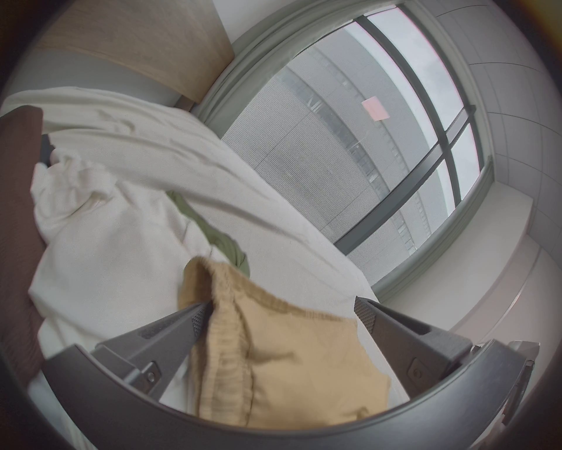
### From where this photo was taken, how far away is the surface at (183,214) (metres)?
0.186

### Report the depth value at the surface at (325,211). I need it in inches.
48.6

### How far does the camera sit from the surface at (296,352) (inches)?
7.0

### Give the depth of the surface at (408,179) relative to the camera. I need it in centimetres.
111.5

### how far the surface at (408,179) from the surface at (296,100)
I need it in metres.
1.200

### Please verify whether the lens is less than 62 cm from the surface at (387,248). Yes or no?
No.

